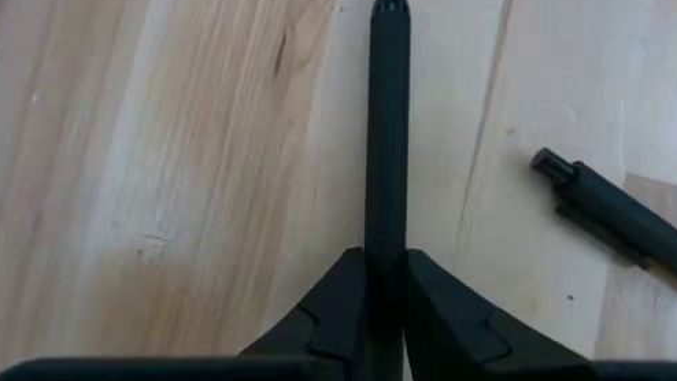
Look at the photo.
What's the camera's distance to pixel [477, 314]?
~2.8 inches
i need the depth for pixel [280, 256]
~3.5 inches
How far is pixel [318, 63] from where the picture was taken?
~3.5 inches
Guess how far pixel [483, 313] is from the lens.
~2.8 inches
How far away from the viewer does pixel [303, 177] sit?
~3.5 inches
Determine whether pixel [606, 269] is positioned at a distance of less than 7.5 inches from the camera. Write 1 for yes and 0 for no.
1
